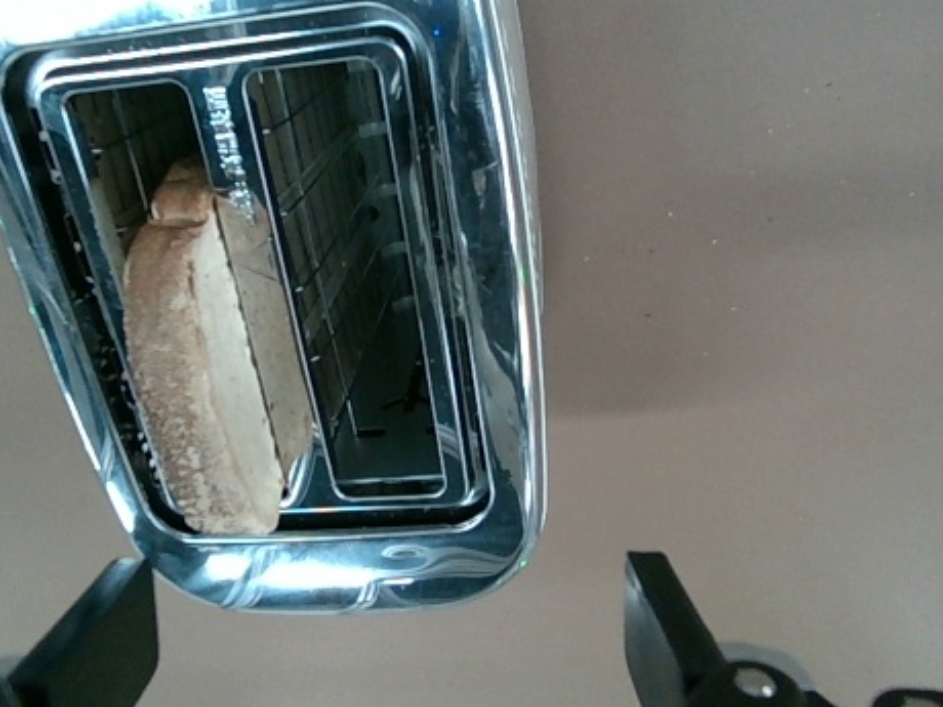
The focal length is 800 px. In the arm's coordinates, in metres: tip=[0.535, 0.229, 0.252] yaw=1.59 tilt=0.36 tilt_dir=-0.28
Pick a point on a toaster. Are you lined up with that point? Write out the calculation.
Toaster: at (271, 7)
Spot straight below the gripper: (438, 372)
Gap right in the image ≈ -0.040 m
Gap up in the image ≈ 0.104 m
Image right, in the arm's axes = (cos(yaw), sin(yaw)) = (cos(1.59), sin(1.59)) = (-0.019, 1.000)
Image up, in the arm's axes = (-sin(yaw), cos(yaw)) = (-1.000, -0.019)
Move = gap right × image right + gap up × image up = -0.040 × (-0.019, 1.000) + 0.104 × (-1.000, -0.019) = (-0.103, -0.042) m
New position = tip + move = (0.535, 0.229) + (-0.103, -0.042) = (0.432, 0.187) m
Distance to move = √((-0.103)² + (-0.042)²) = 0.111 m
Lined up (within 0.02 m)? 0.111 ≥ 0.02, so no
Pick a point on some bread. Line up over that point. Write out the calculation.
Bread: at (208, 330)
Spot straight below the gripper: (438, 372)
Gap right in the image ≈ -0.054 m
Gap up in the image ≈ 0.029 m
Image right, in the arm's axes = (cos(yaw), sin(yaw)) = (cos(1.59), sin(1.59)) = (-0.019, 1.000)
Image up, in the arm's axes = (-sin(yaw), cos(yaw)) = (-1.000, -0.019)
Move = gap right × image right + gap up × image up = -0.054 × (-0.019, 1.000) + 0.029 × (-1.000, -0.019) = (-0.028, -0.055) m
New position = tip + move = (0.535, 0.229) + (-0.028, -0.055) = (0.507, 0.174) m
Distance to move = √((-0.028)² + (-0.055)²) = 0.062 m
Lined up before the move (within 0.02 m)? 0.062 ≥ 0.02, so no
